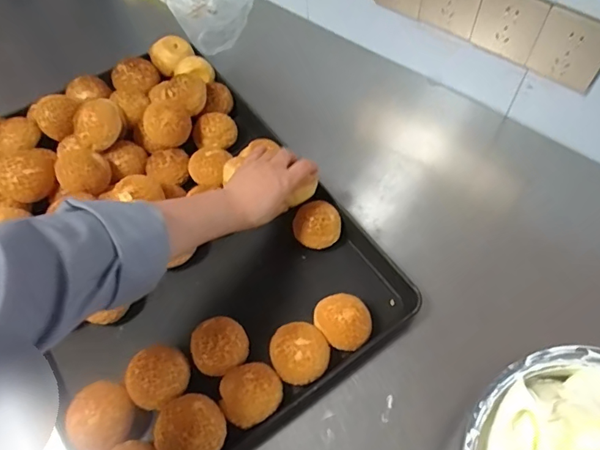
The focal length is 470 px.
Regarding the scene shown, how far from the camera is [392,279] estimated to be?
1.877 feet

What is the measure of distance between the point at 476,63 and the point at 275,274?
0.42 m

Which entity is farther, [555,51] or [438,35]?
[438,35]

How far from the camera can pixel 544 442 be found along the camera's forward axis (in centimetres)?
42.6

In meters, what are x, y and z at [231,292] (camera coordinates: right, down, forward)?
(-0.087, 0.086, 0.598)

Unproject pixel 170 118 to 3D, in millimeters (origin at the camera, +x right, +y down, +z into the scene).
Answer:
(-168, -138, 611)

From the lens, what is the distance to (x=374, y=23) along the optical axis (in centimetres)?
78.8

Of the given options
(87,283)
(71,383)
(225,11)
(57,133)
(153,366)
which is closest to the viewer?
(87,283)

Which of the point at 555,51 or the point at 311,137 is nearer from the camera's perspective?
the point at 555,51

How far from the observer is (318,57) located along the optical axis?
83.1 centimetres

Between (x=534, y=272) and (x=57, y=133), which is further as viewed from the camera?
(x=534, y=272)

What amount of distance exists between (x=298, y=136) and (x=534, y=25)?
0.47 meters

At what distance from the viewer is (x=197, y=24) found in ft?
2.50

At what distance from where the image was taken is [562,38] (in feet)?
1.84

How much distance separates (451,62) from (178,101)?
40.6cm

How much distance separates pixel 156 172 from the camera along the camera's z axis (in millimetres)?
631

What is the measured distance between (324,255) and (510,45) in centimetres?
37.4

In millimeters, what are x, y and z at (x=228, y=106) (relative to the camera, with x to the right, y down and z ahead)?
(-105, -174, 690)

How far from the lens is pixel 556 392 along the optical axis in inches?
16.95

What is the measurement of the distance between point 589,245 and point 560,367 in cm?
41.3

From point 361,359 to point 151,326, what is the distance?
0.834 feet

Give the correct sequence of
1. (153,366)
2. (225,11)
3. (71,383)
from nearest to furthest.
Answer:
(153,366)
(71,383)
(225,11)

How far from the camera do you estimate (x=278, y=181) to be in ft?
1.70
